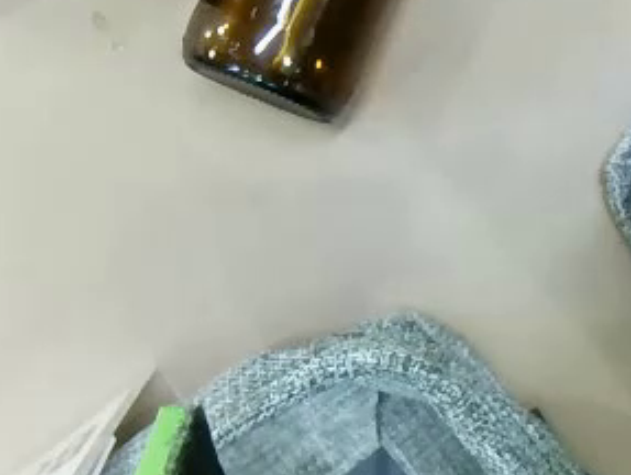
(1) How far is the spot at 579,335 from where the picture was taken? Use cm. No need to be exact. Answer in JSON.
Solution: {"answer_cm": 24}
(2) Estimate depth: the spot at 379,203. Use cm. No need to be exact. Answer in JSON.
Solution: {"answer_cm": 26}
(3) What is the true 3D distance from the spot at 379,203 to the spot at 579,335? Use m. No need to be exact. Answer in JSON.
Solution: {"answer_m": 0.08}
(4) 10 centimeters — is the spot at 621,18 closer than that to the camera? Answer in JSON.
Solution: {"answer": false}
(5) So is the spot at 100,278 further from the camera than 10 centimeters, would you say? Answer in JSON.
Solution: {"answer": true}
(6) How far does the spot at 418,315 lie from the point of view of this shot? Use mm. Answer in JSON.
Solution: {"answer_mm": 249}
